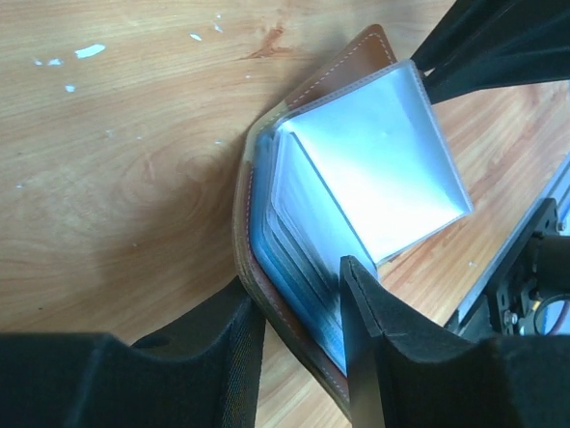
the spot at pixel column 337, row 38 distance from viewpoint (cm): 20.2
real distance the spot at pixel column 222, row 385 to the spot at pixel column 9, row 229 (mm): 83
